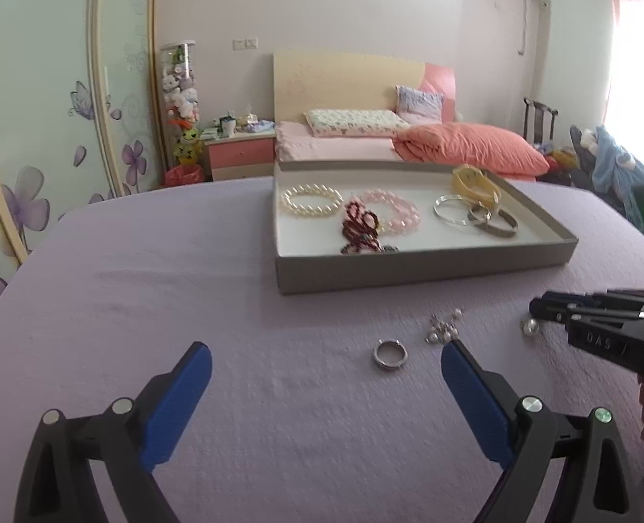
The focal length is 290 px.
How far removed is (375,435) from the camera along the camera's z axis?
132mm

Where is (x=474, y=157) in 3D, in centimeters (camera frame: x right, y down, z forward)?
(65.3, -44.9, 107.5)

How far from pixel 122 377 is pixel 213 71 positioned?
218.8cm

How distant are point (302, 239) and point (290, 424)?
0.563 ft

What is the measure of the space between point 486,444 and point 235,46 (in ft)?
7.524

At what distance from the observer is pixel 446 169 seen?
0.387 metres

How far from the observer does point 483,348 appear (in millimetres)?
175

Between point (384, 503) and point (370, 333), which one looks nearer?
point (384, 503)

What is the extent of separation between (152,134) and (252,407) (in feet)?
6.979

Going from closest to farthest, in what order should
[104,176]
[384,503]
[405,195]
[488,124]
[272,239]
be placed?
[384,503]
[272,239]
[405,195]
[104,176]
[488,124]

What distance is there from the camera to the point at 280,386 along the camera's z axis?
0.156 metres

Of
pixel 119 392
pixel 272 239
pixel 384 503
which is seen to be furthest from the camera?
pixel 272 239

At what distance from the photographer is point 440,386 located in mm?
155

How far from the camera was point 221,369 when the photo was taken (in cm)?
16.3

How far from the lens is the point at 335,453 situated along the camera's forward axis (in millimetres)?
125

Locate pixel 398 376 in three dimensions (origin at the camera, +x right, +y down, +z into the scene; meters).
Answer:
(0.046, 0.069, 0.162)

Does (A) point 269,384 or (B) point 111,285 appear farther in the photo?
(B) point 111,285

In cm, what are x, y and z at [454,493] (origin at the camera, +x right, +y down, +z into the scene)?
(6.6, 11.7, 10.1)

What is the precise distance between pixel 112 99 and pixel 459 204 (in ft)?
5.403

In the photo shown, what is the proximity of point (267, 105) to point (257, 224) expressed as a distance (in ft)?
6.521

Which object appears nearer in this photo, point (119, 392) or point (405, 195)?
point (119, 392)

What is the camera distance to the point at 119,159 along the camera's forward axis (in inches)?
48.00

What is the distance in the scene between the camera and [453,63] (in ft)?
6.205
